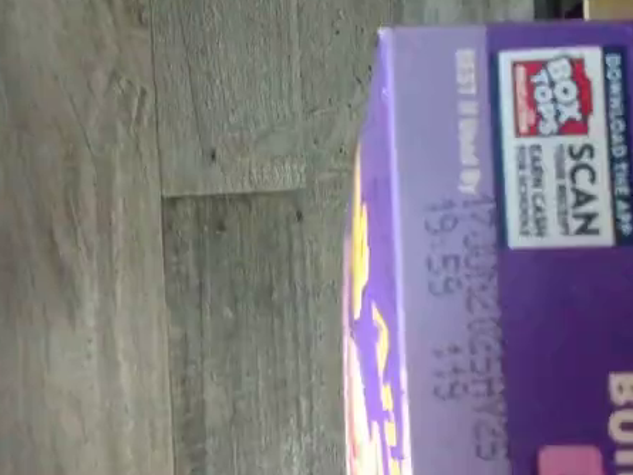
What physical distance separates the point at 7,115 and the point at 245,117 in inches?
5.39

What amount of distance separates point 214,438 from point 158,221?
0.130 meters

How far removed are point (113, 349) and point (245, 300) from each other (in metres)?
0.081

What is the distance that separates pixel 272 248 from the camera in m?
0.501

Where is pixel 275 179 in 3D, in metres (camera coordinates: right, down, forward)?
(-0.024, -0.034, 0.503)

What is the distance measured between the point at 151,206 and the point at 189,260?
39mm

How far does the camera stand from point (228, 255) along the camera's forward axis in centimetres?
50.0

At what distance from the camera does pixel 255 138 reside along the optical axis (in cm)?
50.3

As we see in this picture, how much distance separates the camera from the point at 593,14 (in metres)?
0.439

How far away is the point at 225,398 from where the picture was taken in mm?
497

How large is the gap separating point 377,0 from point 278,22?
2.39 inches

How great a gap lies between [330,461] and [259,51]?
0.243m

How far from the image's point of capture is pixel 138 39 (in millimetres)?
503

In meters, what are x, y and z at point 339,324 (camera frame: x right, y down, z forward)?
(0.013, 0.051, 0.501)

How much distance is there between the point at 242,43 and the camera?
1.656 ft

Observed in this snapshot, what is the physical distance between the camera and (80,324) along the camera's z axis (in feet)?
1.625

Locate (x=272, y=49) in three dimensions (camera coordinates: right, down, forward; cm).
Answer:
(-2.6, -11.1, 50.5)

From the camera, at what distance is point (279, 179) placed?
50.3 centimetres
